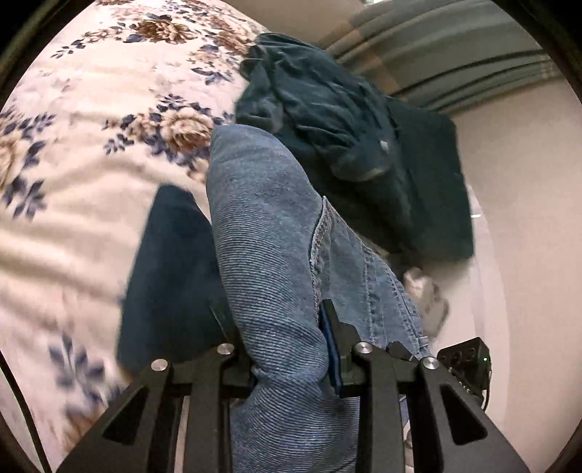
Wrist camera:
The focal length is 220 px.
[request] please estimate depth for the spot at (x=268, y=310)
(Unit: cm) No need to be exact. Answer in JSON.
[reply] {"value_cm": 8}
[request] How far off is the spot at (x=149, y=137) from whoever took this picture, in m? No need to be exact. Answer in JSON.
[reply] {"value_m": 0.22}
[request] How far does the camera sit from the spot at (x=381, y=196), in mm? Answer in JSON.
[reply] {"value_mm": 477}
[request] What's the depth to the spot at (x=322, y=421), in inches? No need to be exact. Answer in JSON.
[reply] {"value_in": 3}
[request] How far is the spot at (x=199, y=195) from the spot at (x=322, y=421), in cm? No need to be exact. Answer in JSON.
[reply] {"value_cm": 27}
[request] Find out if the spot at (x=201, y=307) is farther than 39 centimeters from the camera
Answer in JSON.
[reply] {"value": false}
